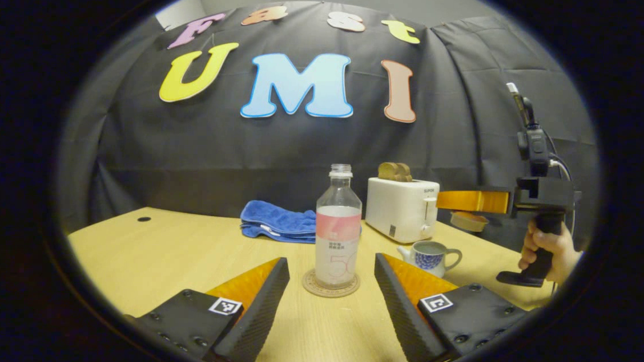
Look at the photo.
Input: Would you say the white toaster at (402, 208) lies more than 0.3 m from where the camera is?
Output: Yes
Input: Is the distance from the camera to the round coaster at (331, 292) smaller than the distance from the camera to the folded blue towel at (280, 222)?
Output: Yes
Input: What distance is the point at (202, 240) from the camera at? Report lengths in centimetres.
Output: 35.5 cm
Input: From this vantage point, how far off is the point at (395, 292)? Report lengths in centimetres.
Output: 8.1 cm
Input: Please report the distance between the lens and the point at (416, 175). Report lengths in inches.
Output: 23.2 in
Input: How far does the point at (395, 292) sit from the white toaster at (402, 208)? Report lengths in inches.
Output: 12.9 in
